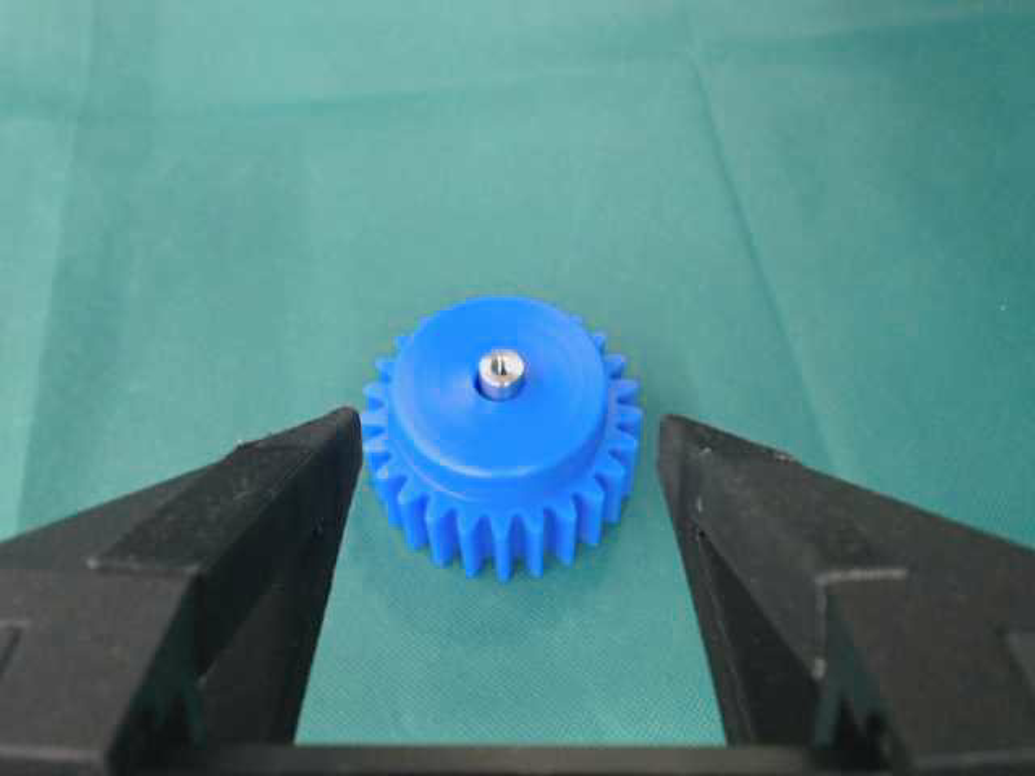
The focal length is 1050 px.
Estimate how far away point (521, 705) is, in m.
0.280
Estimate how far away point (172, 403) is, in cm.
33.4
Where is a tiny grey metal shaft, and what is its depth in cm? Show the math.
Position in the image: (500, 374)
Edges: (477, 375), (526, 375)
Span in pixels = 526 - 477 = 49 px
True span: about 1.3 cm
Distance from the camera = focal length * true span / span in pixels = 1050 * 1.3 / 49 = 27.9 cm
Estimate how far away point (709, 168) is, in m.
0.384
